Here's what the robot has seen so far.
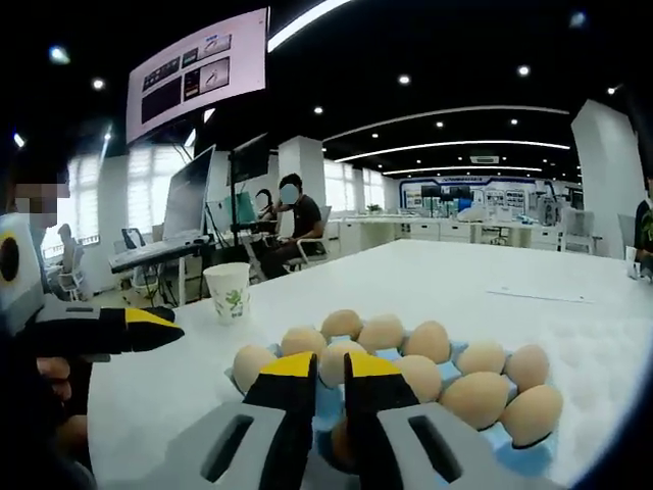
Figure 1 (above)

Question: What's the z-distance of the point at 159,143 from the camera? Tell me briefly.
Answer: About 2.88 m.

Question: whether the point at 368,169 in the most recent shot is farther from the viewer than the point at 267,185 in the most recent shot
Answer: Yes.

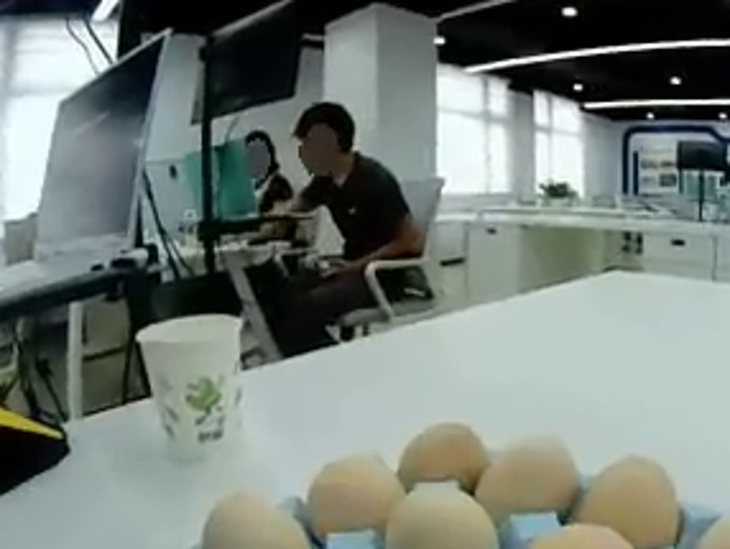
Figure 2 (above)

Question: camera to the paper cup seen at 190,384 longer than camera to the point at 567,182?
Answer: No.

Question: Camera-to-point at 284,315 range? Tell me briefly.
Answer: It's roughly 2.13 m from the lens.

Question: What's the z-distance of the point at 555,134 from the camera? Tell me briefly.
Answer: Estimated at 5.76 m.

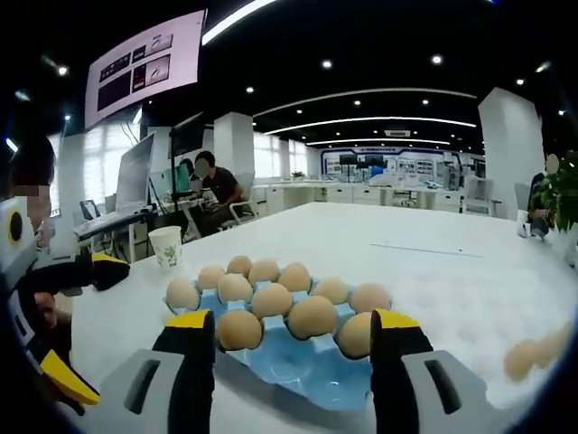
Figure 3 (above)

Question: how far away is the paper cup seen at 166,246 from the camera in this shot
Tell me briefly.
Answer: The depth is 0.30 m.

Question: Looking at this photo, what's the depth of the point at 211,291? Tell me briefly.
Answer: It's about 0.20 m away.

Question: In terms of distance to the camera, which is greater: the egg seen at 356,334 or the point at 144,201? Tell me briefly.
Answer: That would be the point at 144,201.

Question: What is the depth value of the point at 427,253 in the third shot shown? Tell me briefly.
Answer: Looks like 0.34 m.

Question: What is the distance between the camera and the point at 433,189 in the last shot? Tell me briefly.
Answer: Roughly 2.11 m.

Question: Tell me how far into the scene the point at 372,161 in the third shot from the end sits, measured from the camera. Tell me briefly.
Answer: Depth: 5.62 m.

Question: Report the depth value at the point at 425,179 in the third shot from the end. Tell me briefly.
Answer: 5.61 m or so.

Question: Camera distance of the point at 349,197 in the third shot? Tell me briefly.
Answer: It's 2.63 m away.

